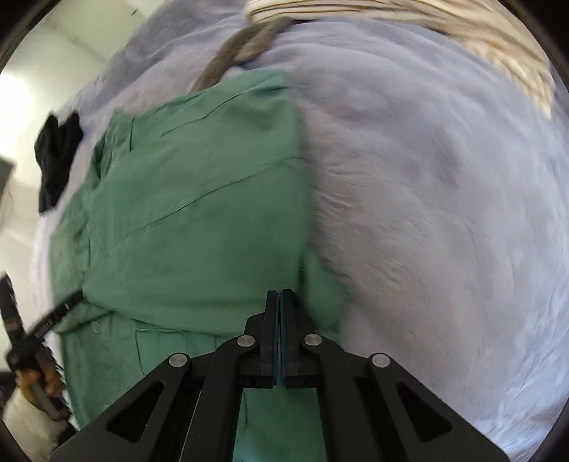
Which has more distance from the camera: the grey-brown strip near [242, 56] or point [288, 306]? The grey-brown strip near [242, 56] is further.
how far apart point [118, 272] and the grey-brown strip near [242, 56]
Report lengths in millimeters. It's about 273 millimeters.
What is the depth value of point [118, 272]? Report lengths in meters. It's 0.163 meters away.
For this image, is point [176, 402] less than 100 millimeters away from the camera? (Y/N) Y
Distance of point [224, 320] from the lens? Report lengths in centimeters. 12.6 centimeters or so.
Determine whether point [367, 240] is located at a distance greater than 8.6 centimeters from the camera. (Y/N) Y
